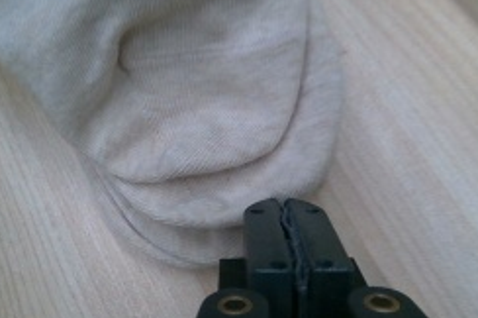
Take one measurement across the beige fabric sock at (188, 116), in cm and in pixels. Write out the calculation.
Physical span ≈ 6.7 cm
Opposite edges: (49, 116), (337, 116)
Span in pixels = 337 - 49 = 288 px
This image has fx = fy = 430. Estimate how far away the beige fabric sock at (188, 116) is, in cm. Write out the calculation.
Depth = focal length · physical span / span in pixels = 430 · 6.7 / 288 = 10.0 cm
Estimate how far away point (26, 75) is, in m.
0.092
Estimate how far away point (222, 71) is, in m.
0.100
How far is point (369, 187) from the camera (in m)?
0.127
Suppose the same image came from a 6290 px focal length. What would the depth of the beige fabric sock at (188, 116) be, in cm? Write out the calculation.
Depth = focal length · physical span / span in pixels = 6290 · 6.7 / 288 = 146.3 cm
